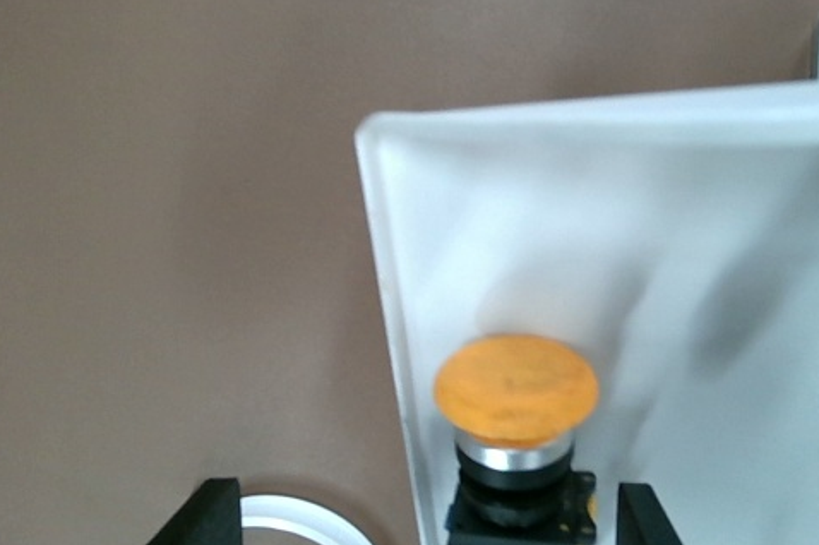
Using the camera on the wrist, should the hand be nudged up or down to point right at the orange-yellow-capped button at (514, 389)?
Up.
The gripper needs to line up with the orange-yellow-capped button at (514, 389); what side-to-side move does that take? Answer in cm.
Right by 1.9 cm.
